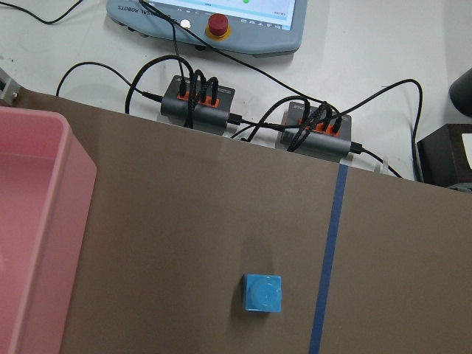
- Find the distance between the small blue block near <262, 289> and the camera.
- About 287 mm.
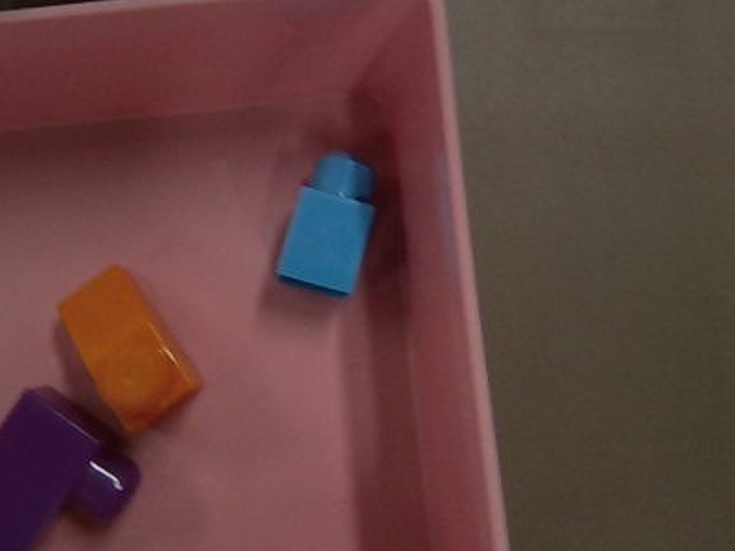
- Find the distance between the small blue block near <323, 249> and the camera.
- About 343 mm.
